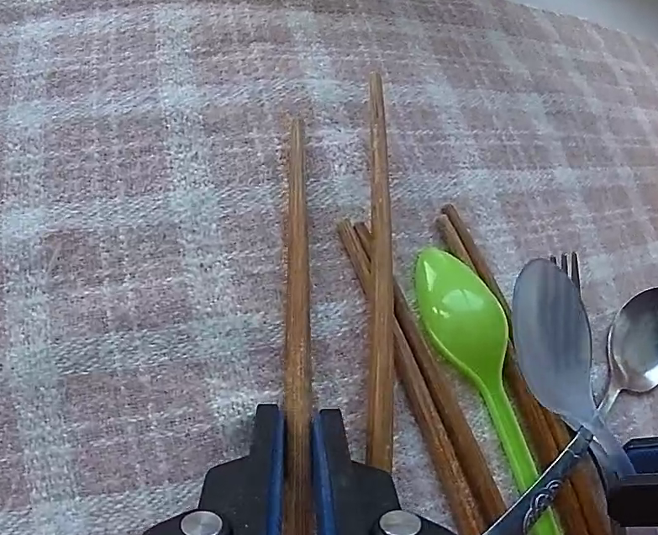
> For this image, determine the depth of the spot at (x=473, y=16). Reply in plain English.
The spot at (x=473, y=16) lies at roughly 22.0cm from the camera.
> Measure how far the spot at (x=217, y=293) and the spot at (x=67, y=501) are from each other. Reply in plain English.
Measured in 3D, the distance from the spot at (x=217, y=293) to the spot at (x=67, y=501) is 6.5cm.
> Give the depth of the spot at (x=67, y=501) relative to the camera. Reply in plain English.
Seen from the camera, the spot at (x=67, y=501) lies at a depth of 10.1cm.
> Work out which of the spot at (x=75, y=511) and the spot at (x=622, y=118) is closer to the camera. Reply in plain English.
Of the spot at (x=75, y=511) and the spot at (x=622, y=118), the one in front from the camera's view is the spot at (x=75, y=511).
